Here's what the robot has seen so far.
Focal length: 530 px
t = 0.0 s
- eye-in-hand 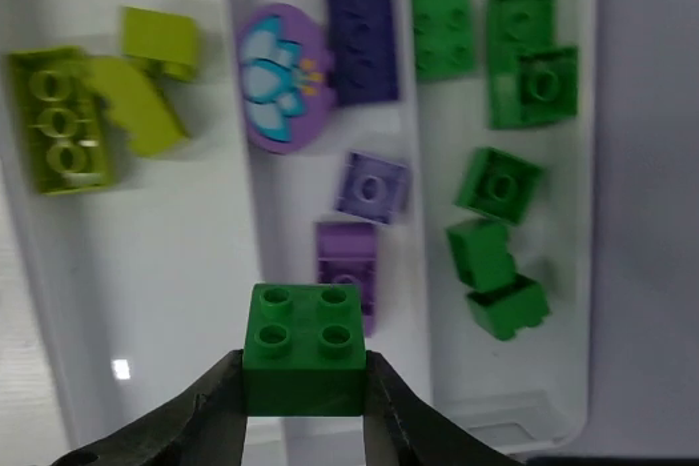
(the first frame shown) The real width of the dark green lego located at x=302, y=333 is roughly 0.033 meters.
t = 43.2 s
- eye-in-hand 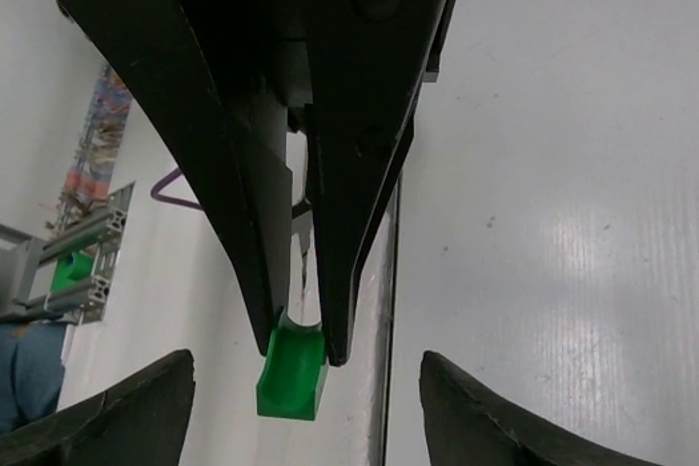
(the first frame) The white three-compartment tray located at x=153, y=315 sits 0.285 meters from the camera.
